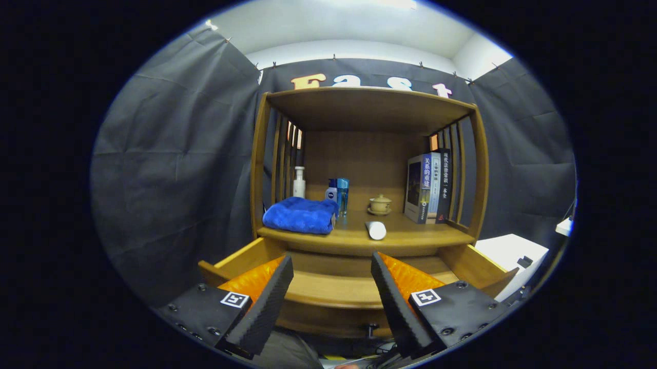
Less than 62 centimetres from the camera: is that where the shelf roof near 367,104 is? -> yes
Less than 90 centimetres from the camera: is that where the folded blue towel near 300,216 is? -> yes
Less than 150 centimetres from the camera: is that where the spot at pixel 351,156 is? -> yes
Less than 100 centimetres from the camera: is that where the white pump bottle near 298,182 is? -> yes
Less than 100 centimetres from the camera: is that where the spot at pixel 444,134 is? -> yes
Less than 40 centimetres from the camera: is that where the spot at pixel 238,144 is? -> no
